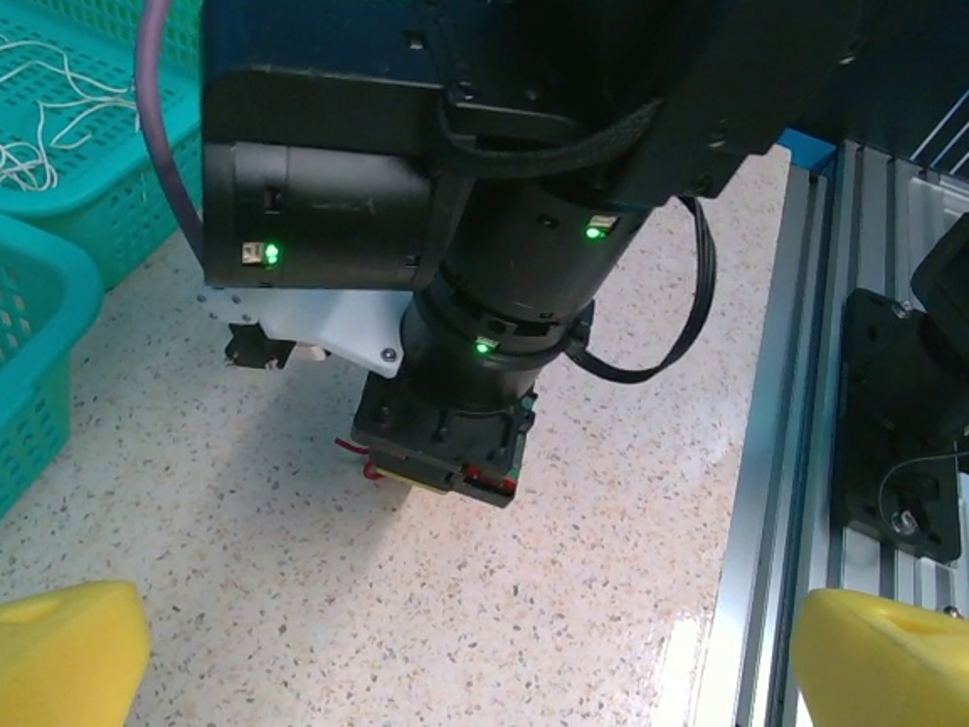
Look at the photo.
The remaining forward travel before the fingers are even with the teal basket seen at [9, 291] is 194 mm.
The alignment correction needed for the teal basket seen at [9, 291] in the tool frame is 198 mm left and 20 mm down.
